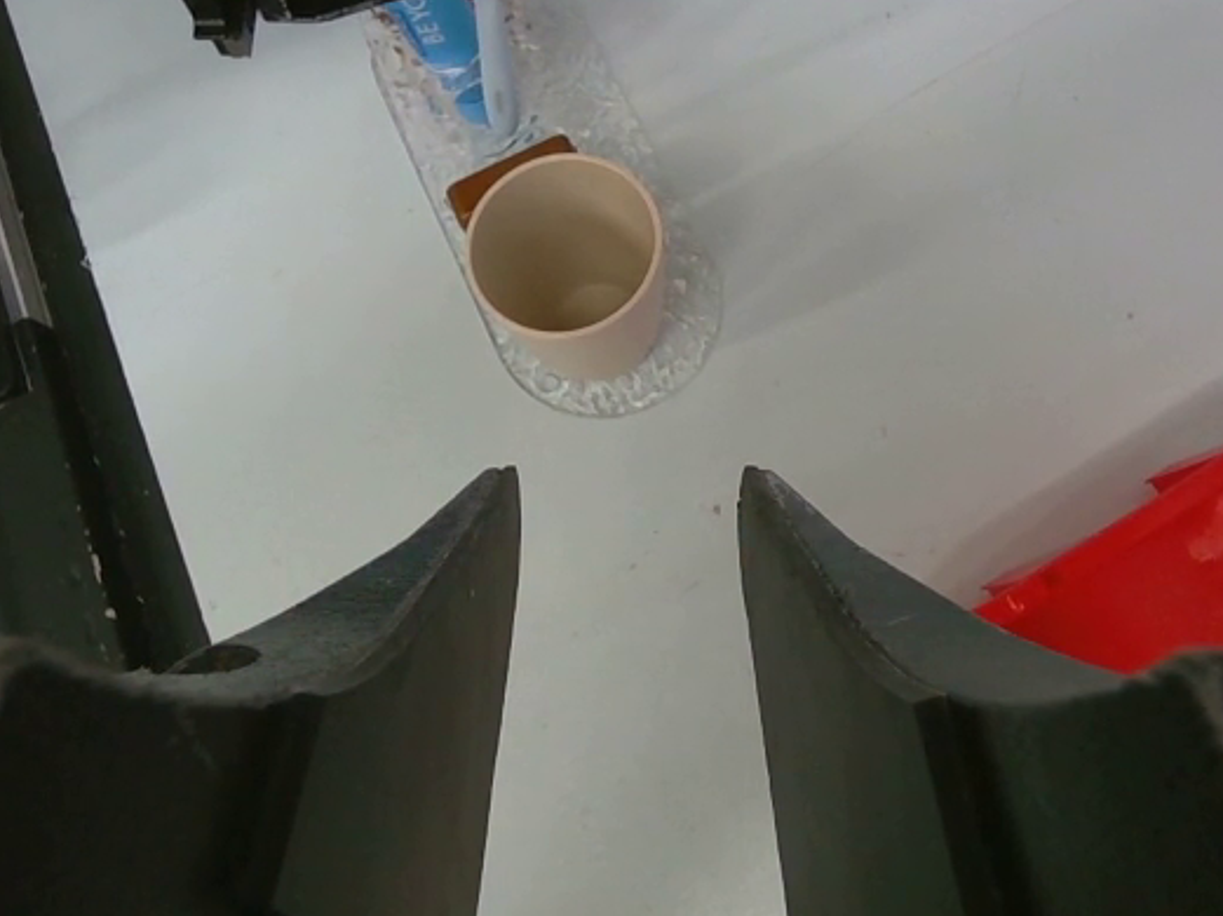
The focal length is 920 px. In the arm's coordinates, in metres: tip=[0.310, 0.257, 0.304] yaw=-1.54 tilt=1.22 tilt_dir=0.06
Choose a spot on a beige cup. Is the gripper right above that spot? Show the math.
Beige cup: pixel (564, 236)
Spot straight below the gripper: (691, 622)
Offset right in the image ~ -0.051 m
Offset up in the image ~ 0.164 m
Image right, in the arm's axes = (cos(yaw), sin(yaw)) = (cos(-1.54), sin(-1.54)) = (0.031, -1.000)
Image up, in the arm's axes = (-sin(yaw), cos(yaw)) = (1.000, 0.031)
Move = offset right * image right + offset up * image up = -0.051 * (0.031, -1.000) + 0.164 * (1.000, 0.031) = (0.162, 0.056) m
Goal = tip + move = (0.310, 0.257) + (0.162, 0.056) = (0.472, 0.313) m
Length of the move = sqrt(0.162**2 + 0.056**2) = 0.171 m
Lined up (within 0.02 m)? 0.171 >= 0.02, so no
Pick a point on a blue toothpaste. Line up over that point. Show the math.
Blue toothpaste: pixel (440, 24)
Spot straight below the gripper: (691, 622)
Offset right in the image ~ -0.101 m
Offset up in the image ~ 0.248 m
Image right, in the arm's axes = (cos(yaw), sin(yaw)) = (cos(-1.54), sin(-1.54)) = (0.031, -1.000)
Image up, in the arm's axes = (-sin(yaw), cos(yaw)) = (1.000, 0.031)
Move = offset right * image right + offset up * image up = -0.101 * (0.031, -1.000) + 0.248 * (1.000, 0.031) = (0.245, 0.109) m
Goal = tip + move = (0.310, 0.257) + (0.245, 0.109) = (0.555, 0.366) m
Length of the move = sqrt(0.245**2 + 0.109**2) = 0.268 m
Lined up already (within 0.02 m)? 0.268 >= 0.02, so no
